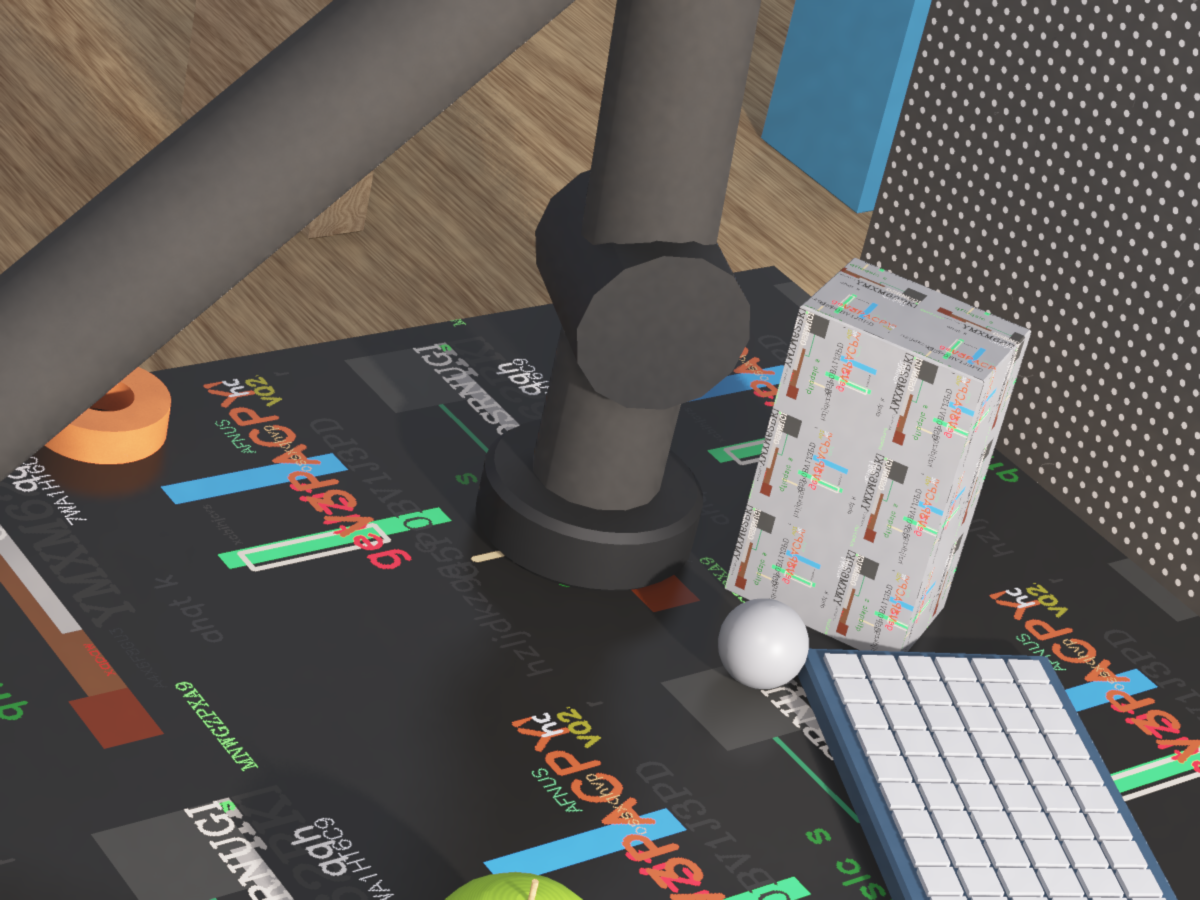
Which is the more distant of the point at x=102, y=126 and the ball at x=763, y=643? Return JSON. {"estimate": "point at x=102, y=126"}
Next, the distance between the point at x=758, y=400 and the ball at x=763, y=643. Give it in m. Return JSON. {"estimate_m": 0.28}
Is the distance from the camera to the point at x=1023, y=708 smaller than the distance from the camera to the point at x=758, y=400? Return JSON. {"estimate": true}
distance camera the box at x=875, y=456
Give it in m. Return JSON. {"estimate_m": 1.40}
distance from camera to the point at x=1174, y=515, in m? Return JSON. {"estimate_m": 1.65}
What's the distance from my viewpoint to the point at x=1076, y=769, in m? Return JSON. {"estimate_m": 1.37}
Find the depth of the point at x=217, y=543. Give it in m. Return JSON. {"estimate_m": 1.42}
